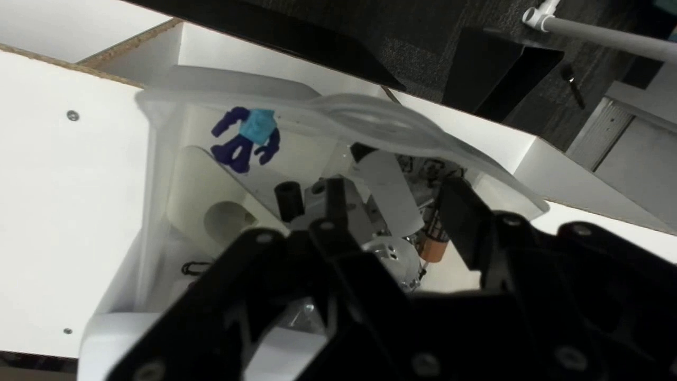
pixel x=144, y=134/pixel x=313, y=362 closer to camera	pixel x=313, y=362
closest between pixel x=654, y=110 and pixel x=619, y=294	pixel x=619, y=294
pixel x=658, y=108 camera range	1.166 m
